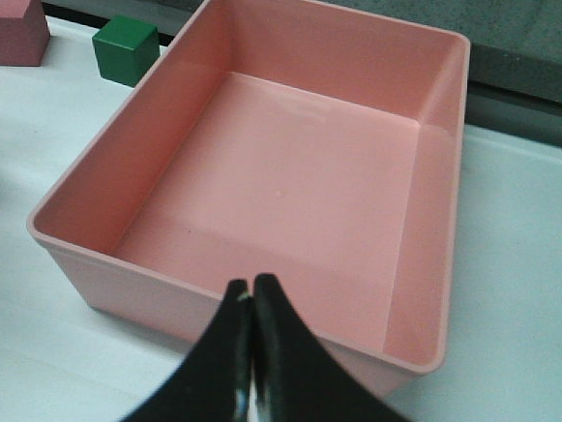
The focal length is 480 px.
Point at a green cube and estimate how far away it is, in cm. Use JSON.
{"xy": [127, 45], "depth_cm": 48.0}
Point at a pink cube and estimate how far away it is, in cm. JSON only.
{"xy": [4, 19], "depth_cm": 47.9}
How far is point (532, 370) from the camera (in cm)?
34.7
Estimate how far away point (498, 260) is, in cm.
40.5
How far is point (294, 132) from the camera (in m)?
0.48
